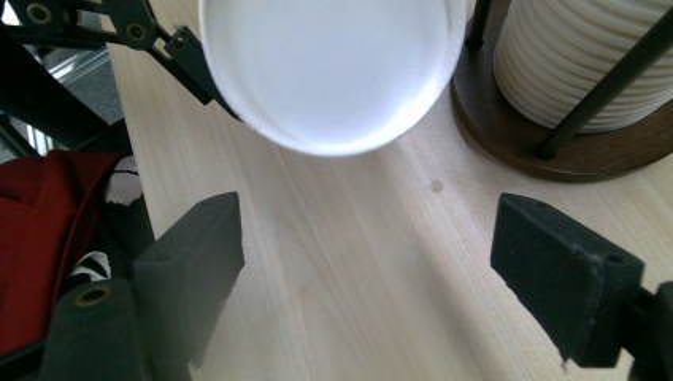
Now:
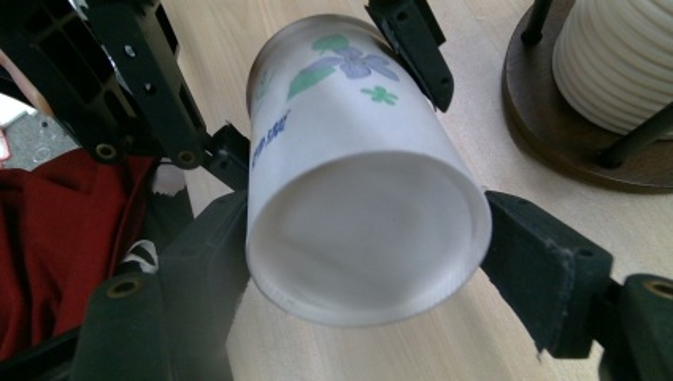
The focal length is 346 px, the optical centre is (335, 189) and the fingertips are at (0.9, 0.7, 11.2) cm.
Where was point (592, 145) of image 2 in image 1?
[529, 139]
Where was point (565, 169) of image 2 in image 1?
[508, 162]
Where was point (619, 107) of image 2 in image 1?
[550, 102]
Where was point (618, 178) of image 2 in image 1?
[552, 168]
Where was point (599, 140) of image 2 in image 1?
[534, 135]
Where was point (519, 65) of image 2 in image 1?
[465, 68]
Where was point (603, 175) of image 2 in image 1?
[540, 166]
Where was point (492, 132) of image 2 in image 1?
[443, 130]
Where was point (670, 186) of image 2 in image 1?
[595, 173]
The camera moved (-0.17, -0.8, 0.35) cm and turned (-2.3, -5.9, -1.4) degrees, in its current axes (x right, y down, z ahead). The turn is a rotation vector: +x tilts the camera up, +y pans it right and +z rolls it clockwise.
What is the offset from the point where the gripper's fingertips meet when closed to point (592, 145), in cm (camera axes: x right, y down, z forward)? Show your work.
Match in image 1: (529, 139)
Lens distortion: small
With the camera's turn undone = (529, 139) rotated by (2.3, 5.9, 1.4) degrees = (582, 126)
Shift in y = 126 − 145 = -19 px
Pixels from centre = 126 − 189 = -63 px
Depth = (focal length × move down − pixels from centre × move ahead) / shift = (346 × (-0.8) − (-63) × 0.35) / (-19) = (-276.8 − (-22.05)) / (-19) = -254.75 / (-19) = 13.4 cm
Right of the camera ≈ 10.1 cm
Down from the camera ≈ -1.8 cm
From the fingertips = (right, down, depth) − fingertips = (10.1, -1.8, 13.4) − (0.9, 0.7, 11.2) = (9.2, -2.5, 2.2) cm
Between the fingers? no
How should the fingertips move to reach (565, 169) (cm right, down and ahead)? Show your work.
Match in image 1: (508, 162)
Lens distortion: small
With the camera's turn undone = (508, 162) rotated by (2.3, 5.9, 1.4) degrees = (557, 151)
Shift in y = 151 − 169 = -18 px
Pixels from centre = 151 − 189 = -38 px
Depth = (focal length × move down − pixels from centre × move ahead) / shift = (346 × (-0.8) − (-38) × 0.35) / (-18) = (-276.8 − (-13.3)) / (-18) = -263.5 / (-18) = 14.6 cm
Right of the camera = (x − centre x) × depth / focal length = (565 − 335) × 14.6 / 346 = 9.7 cm
Down from the camera = (y − centre y) × depth / focal length = (169 − 189) × 14.6 / 346 = -0.8 cm
From the fingertips = (right, down, depth) − fingertips = (9.7, -0.8, 14.6) − (0.9, 0.7, 11.2) = (8.8, -1.5, 3.4) cm
Between the fingers? no
